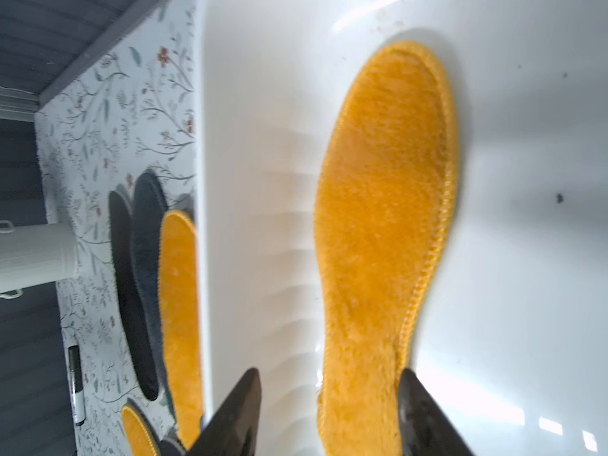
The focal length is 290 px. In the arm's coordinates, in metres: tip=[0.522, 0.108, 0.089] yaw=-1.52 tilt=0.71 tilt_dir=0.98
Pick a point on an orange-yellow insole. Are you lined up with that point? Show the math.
Orange-yellow insole: pixel (389, 171)
Going straight down, the gripper lands at: (401, 323)
Gap right in the image: about -0.007 m
Gap up in the image: about 0.069 m
Image right, in the arm's axes = (cos(yaw), sin(yaw)) = (cos(-1.52), sin(-1.52)) = (0.051, -0.999)
Image up, in the arm's axes = (-sin(yaw), cos(yaw)) = (0.999, 0.051)
Move = gap right * image right + gap up * image up = -0.007 * (0.051, -0.999) + 0.069 * (0.999, 0.051) = (0.069, 0.011) m
Goal = tip + move = (0.522, 0.108) + (0.069, 0.011) = (0.591, 0.119) m
Distance to move = sqrt(0.069^2 + 0.011^2) = 0.070 m
Lined up (within 0.02 m)? 0.070 >= 0.02, so no
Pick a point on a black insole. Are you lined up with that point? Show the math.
Black insole: pixel (131, 310)
Going straight down, the gripper lands at: (401, 323)
Gap right in the image: about -0.346 m
Gap up in the image: about -0.072 m, ignoring height (the point only appears above the landing spot because of the viewpoint)
Image right, in the arm's axes = (cos(yaw), sin(yaw)) = (cos(-1.52), sin(-1.52)) = (0.051, -0.999)
Image up, in the arm's axes = (-sin(yaw), cos(yaw)) = (0.999, 0.051)
Move = gap right * image right + gap up * image up = -0.346 * (0.051, -0.999) + (-0.072) * (0.999, 0.051) = (-0.090, 0.342) m
Goal = tip + move = (0.522, 0.108) + (-0.090, 0.342) = (0.432, 0.450) m
Distance to move = sqrt((-0.090)^2 + 0.342^2) = 0.354 m
Lined up (within 0.02 m)? 0.354 >= 0.02, so no
